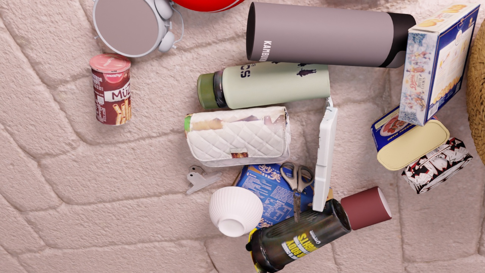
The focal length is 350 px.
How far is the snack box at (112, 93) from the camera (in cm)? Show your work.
Endpoints: (111, 53), (111, 125)
Physical size ≈ 13.8 cm
Size in the image = 125 - 53 = 72 px
Depth = focal length * physical size / size in the image = 350 * 13.8 / 72 = 67.1 cm
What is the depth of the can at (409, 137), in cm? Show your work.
Endpoints: (377, 160), (440, 122)
Physical size ≈ 13.2 cm
Size in the image = sqrt((440 - 377)^2 + (160 - 122)^2) = 74 px
Depth = focal length * physical size / size in the image = 350 * 13.2 / 74 = 62.4 cm
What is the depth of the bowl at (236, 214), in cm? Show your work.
Endpoints: (209, 210), (263, 210)
Physical size ≈ 11.4 cm
Size in the image = 263 - 209 = 54 px
Depth = focal length * physical size / size in the image = 350 * 11.4 / 54 = 73.9 cm
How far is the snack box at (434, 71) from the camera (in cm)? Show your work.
Endpoints: (450, 5), (421, 125)
Physical size ≈ 18.7 cm
Size in the image = sqrt((450 - 421)^2 + (125 - 5)^2) = 123 px
Depth = focal length * physical size / size in the image = 350 * 18.7 / 123 = 53.2 cm
